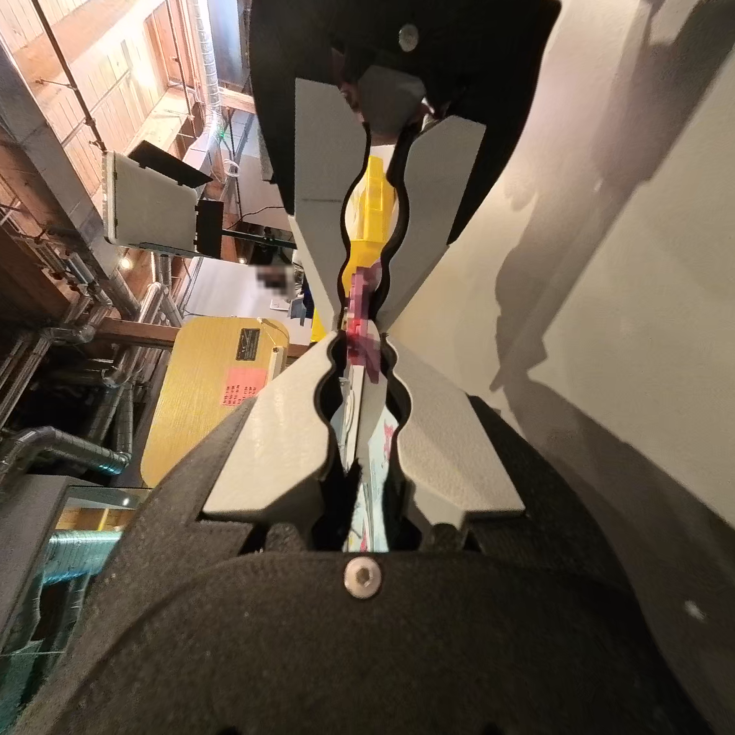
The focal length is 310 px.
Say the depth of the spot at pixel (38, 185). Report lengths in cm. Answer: Maybe 207.9 centimeters.
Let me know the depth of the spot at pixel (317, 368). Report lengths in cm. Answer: Approximately 10.7 centimeters.
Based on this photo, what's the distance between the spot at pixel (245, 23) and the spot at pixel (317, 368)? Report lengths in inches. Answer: Just about 288.5 inches.
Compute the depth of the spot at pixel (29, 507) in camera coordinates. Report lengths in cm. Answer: That's 219.1 centimeters.
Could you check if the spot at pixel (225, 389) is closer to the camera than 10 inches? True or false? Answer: false
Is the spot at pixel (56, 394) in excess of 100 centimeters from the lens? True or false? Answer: true
